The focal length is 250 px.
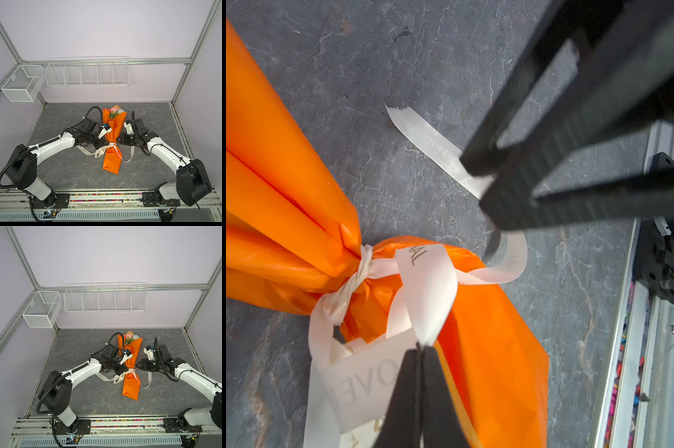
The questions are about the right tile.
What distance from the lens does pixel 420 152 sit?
24.8 cm

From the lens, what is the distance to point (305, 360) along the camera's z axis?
170 millimetres

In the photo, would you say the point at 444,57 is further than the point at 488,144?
Yes

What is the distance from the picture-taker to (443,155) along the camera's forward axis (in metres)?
0.26

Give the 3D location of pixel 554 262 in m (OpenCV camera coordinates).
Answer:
(0.109, 0.038, 0.289)

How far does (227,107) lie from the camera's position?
0.368ft

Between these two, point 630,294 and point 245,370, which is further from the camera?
point 630,294

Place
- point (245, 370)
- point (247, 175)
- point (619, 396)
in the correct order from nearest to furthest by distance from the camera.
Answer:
point (247, 175) → point (245, 370) → point (619, 396)

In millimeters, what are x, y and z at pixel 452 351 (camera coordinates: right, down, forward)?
(0, 71, 153)

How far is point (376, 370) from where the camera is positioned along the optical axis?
0.323 feet

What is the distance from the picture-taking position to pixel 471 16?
32.4 centimetres

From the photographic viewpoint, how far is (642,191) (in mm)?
77

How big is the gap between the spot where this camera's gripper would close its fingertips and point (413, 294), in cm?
2.5

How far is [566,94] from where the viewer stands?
6.7 centimetres

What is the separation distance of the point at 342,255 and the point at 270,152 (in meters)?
0.07

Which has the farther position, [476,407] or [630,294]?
[630,294]

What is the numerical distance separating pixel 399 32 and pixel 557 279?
30.3cm

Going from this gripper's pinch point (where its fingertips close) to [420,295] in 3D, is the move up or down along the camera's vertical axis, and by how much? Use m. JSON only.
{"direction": "up", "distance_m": 0.022}

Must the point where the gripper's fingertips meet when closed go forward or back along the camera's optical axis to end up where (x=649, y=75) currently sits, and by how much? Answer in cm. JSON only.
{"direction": "back", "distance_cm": 3.6}

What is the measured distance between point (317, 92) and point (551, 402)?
0.34 meters

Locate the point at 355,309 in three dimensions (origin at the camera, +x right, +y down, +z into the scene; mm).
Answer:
(-57, 49, 146)

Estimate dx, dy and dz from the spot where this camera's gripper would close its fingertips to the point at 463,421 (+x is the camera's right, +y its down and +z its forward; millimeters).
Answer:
(19, 36, 26)

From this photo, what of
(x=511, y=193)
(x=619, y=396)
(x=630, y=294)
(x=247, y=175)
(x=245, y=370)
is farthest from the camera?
(x=630, y=294)

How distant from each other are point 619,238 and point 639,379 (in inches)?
5.72

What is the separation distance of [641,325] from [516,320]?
0.688 ft

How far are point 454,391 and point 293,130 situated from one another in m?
0.16

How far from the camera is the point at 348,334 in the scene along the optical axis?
154 millimetres
